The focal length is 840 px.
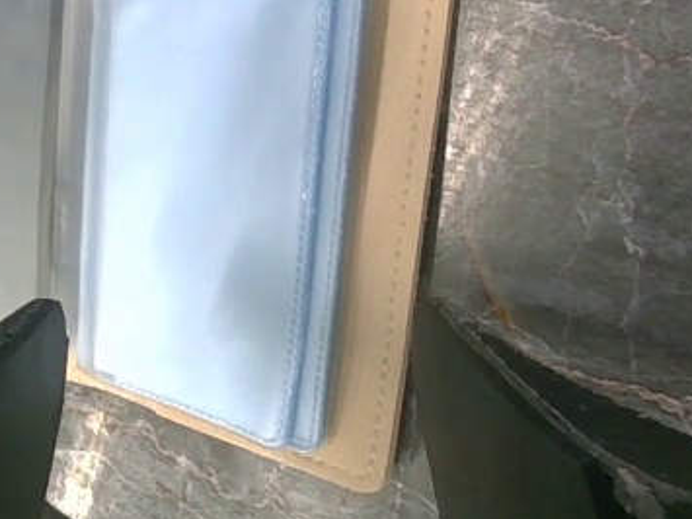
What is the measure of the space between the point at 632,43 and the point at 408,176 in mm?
44

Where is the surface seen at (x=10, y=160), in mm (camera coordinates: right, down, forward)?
(-84, -25, 201)

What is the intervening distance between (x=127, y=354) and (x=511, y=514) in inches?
4.54

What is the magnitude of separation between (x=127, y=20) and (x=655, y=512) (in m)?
0.151

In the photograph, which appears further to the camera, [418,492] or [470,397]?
[418,492]

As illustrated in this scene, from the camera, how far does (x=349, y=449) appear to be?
17.1cm

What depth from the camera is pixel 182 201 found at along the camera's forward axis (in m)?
0.178

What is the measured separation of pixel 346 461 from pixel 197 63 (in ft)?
0.285

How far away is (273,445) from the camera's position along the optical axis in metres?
0.176

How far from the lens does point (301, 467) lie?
0.181m

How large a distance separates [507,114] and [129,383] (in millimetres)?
104

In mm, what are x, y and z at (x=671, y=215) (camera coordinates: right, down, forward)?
(52, -7, 143)

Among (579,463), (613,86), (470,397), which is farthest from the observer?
(613,86)

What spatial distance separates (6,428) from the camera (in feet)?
0.353

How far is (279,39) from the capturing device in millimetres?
164

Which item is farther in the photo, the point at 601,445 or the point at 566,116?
the point at 566,116

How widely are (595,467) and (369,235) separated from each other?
0.292 ft

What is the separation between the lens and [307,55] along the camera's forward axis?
0.162m

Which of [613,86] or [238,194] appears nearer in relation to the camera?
[613,86]

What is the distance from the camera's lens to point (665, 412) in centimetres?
14.8

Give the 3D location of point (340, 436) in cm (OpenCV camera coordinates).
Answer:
(-0.2, 3.5, 17.2)

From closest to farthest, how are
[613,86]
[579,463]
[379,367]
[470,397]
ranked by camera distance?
[579,463] < [470,397] < [613,86] < [379,367]

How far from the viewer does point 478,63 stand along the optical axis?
0.153 m
